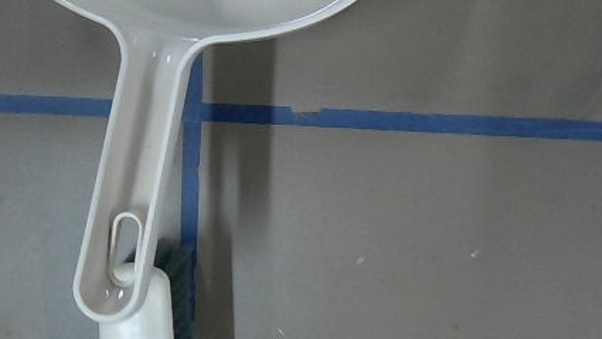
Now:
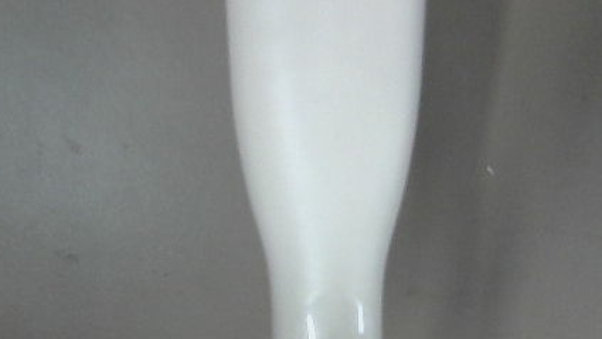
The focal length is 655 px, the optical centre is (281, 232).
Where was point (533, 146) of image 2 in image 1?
[307, 314]
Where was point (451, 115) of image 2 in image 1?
[247, 297]
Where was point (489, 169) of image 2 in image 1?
[280, 331]
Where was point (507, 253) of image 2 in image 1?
out of view
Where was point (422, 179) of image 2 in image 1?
out of view
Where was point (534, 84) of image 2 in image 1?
[300, 273]
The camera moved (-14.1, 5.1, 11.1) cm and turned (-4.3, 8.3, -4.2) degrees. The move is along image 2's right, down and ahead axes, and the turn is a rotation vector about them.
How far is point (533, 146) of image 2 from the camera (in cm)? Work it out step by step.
Match in image 1: (307, 314)
Lens distortion: small
Without the rotation = (307, 314) rotated by (4.3, -8.3, 4.2) degrees = (208, 263)
Disparity in x = 208 - 533 = -325 px
Pixels from centre = 208 - 281 = -73 px
Depth = (focal length * move right - pixels from centre * move ahead) / disparity = (655 * (-14.1) - (-73) * 11.1) / (-325) = (-9235.5 - (-810.3)) / (-325) = -8425.2 / (-325) = 25.9 cm
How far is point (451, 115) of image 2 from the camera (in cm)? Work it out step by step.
Match in image 1: (247, 297)
Lens distortion: small
Without the rotation = (247, 297) rotated by (4.3, -8.3, 4.2) degrees = (148, 242)
Disparity in x = 148 - 451 = -303 px
Pixels from centre = 148 - 281 = -133 px
Depth = (focal length * move right - pixels from centre * move ahead) / disparity = (655 * (-14.1) - (-133) * 11.1) / (-303) = (-9235.5 - (-1476.3)) / (-303) = -7759.2 / (-303) = 25.6 cm
